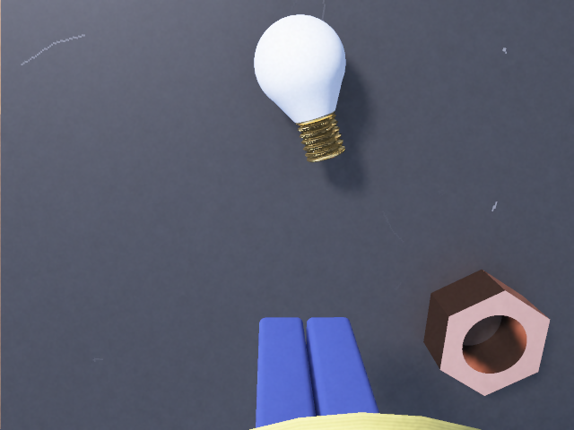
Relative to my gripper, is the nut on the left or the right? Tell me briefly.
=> The answer is right.
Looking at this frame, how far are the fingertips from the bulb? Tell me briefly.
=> I estimate 7.7 cm.
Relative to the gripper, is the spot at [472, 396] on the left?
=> no
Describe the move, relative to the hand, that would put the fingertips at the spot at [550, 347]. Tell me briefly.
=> About 10.9 cm right, 4.0 cm down and 6.4 cm forward.
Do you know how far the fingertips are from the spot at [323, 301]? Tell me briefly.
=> Estimated at 6.4 cm.
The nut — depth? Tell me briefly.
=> Looks like 20.4 cm.
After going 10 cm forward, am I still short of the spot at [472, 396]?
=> no
